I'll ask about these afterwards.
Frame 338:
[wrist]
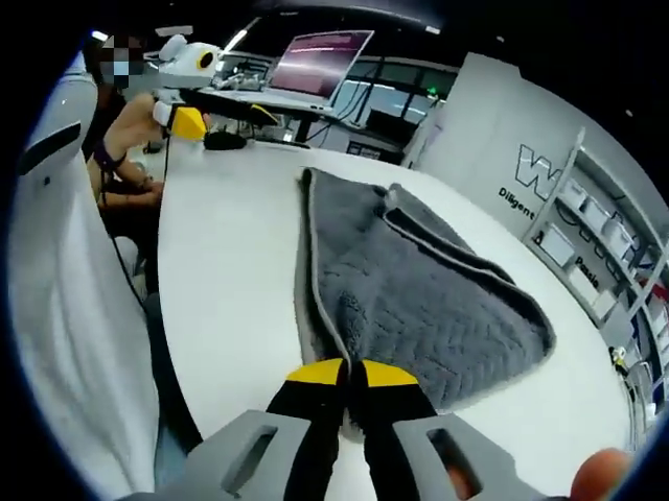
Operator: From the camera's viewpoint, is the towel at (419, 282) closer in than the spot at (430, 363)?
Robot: no
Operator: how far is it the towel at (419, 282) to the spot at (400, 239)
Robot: 73 millimeters
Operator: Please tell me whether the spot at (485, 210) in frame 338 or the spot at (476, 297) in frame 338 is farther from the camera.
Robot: the spot at (485, 210) in frame 338
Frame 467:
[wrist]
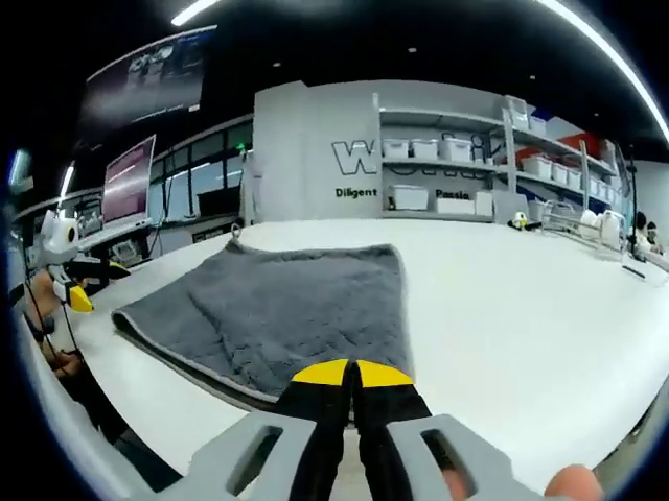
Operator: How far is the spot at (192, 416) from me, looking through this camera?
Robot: 96 millimeters
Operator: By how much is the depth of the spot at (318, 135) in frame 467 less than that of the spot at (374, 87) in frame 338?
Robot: 818 millimeters
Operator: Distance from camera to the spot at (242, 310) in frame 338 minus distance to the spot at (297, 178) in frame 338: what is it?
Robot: -219 millimeters
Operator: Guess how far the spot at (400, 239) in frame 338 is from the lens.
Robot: 269 millimeters
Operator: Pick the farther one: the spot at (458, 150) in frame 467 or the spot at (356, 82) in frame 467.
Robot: the spot at (356, 82) in frame 467
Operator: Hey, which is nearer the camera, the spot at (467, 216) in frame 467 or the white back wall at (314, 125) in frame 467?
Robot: the spot at (467, 216) in frame 467
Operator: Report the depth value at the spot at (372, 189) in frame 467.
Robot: 2711 millimeters
